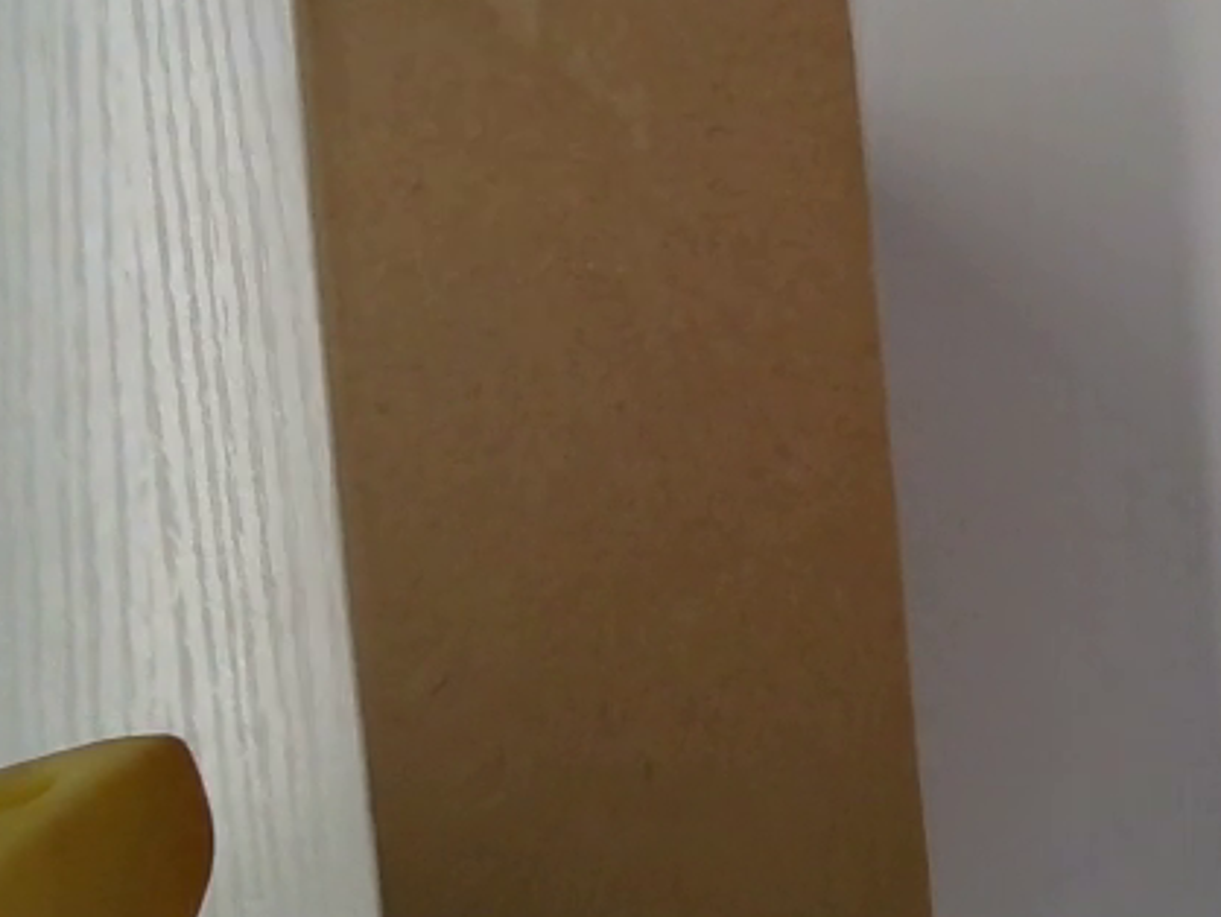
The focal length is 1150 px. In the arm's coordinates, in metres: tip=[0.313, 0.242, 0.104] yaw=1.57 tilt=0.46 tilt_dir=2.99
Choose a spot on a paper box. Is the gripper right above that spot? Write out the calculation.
Paper box: pixel (606, 500)
Where the gripper would land: (769, 785)
Gap right in the picture ~ -0.013 m
Gap up in the picture ~ 0.025 m
Picture right, in the arm's axes = (cos(yaw), sin(yaw)) = (cos(1.57), sin(1.57)) = (0.001, 1.000)
Picture up, in the arm's axes = (-sin(yaw), cos(yaw)) = (-1.000, 0.001)
Move = gap right * picture right + gap up * picture up = -0.013 * (0.001, 1.000) + 0.025 * (-1.000, 0.001) = (-0.025, -0.013) m
Target = tip + move = (0.313, 0.242) + (-0.025, -0.013) = (0.288, 0.229) m
Length of the move = sqrt((-0.025)**2 + (-0.013)**2) = 0.028 m
Lined up (within 0.02 m)? 0.028 >= 0.02, so no
